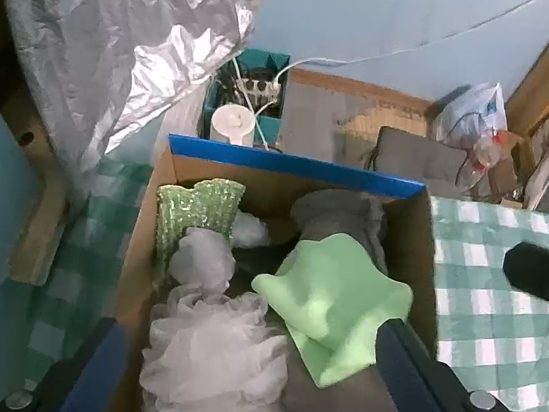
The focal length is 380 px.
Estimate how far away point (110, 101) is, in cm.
39.3
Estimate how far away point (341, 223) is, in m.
0.307
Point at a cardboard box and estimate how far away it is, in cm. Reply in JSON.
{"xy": [426, 261], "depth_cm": 27.6}
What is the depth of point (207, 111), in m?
1.196
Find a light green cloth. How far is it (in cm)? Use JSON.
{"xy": [331, 297], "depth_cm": 25.3}
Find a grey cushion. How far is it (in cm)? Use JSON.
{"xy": [337, 396], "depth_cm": 21.3}
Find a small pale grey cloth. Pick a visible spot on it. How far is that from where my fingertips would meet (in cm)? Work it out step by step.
Where the fingertips would meet: at (247, 318), depth ≈ 13.1 cm
Small pale grey cloth: at (201, 261), depth ≈ 29.8 cm
Ahead = object depth - fingertip depth = 29.8 - 13.1 = 16.7 cm
Right of the fingertips ≈ -3.7 cm
Down from the fingertips ≈ -0.2 cm
Distance = sqrt(ahead^2 + right^2 + down^2) = sqrt(16.7^2 + (-3.7)^2 + (-0.2)^2) = 17.1 cm
